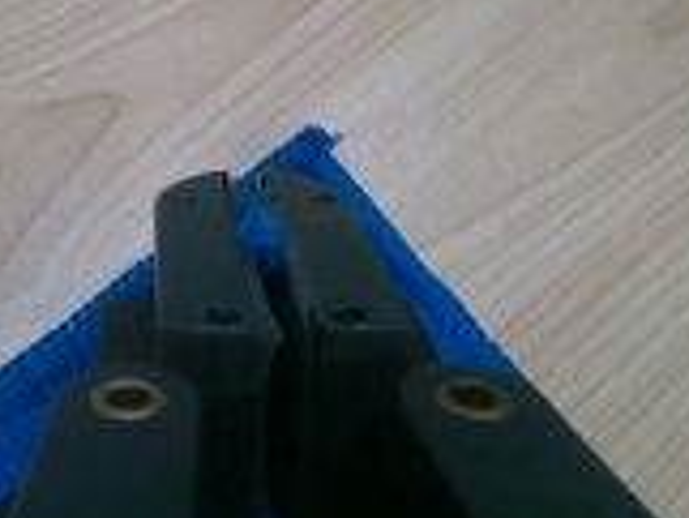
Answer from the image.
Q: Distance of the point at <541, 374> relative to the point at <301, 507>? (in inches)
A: 3.7in.
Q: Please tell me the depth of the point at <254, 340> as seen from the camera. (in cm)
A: 8.2cm.
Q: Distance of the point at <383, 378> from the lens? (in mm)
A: 84mm.
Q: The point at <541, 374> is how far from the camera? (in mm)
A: 170mm.
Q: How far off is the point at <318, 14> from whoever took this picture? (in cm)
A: 18.4cm.
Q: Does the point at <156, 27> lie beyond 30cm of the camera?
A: No.
